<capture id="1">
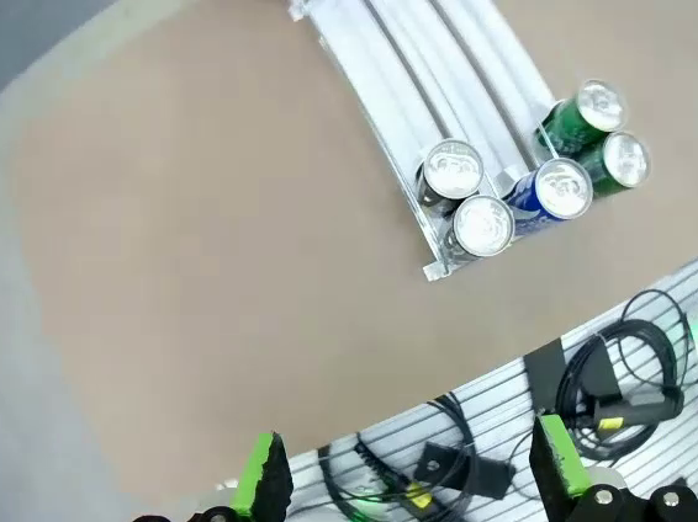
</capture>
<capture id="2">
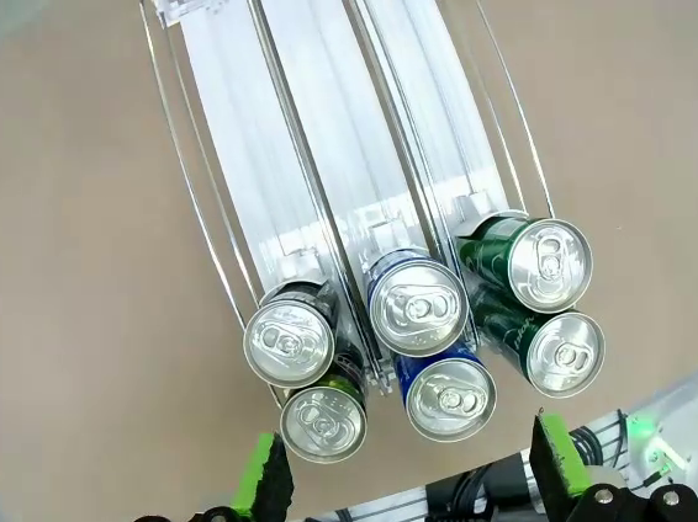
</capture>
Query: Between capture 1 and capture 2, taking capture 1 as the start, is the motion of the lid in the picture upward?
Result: No
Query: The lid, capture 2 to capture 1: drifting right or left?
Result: Left
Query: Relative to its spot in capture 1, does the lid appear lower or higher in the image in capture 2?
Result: Lower
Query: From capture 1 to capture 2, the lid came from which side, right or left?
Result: Left
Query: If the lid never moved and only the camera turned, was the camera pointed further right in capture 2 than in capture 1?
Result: No
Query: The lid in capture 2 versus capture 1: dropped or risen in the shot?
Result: Dropped
